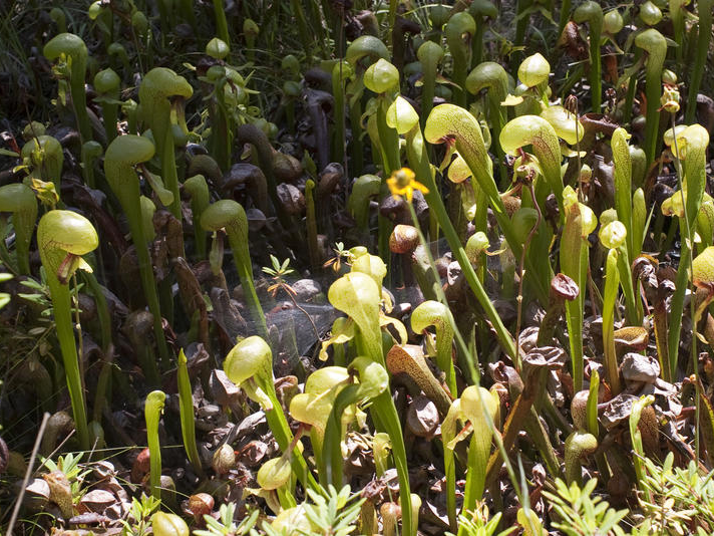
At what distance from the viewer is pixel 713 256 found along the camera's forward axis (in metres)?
1.11

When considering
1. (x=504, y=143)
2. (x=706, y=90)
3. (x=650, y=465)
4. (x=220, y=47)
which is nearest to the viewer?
(x=650, y=465)

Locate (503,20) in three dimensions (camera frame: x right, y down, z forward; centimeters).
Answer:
(58, -97, 312)

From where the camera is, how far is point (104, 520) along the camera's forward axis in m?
1.25

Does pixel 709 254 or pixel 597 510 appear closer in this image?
pixel 597 510

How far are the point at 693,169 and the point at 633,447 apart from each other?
0.46 meters

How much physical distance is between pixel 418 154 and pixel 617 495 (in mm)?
621

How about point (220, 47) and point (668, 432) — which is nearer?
point (668, 432)

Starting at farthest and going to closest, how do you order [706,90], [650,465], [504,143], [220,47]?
[706,90] > [220,47] > [504,143] > [650,465]

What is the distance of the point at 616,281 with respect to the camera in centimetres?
122

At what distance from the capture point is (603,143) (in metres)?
1.71

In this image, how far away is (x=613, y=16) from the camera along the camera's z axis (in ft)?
6.52

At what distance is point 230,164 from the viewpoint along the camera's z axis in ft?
6.39

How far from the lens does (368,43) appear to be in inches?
65.5

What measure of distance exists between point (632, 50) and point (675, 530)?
1.94 m

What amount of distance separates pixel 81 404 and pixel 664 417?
0.96m

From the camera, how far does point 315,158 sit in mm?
2250

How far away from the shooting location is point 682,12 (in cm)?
202

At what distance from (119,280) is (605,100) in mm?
1546

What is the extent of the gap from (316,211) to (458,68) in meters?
0.48

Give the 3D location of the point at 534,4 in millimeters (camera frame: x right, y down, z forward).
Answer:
(494, -731, 2201)

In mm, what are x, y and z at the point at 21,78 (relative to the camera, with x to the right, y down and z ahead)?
(-1162, -655, 2775)
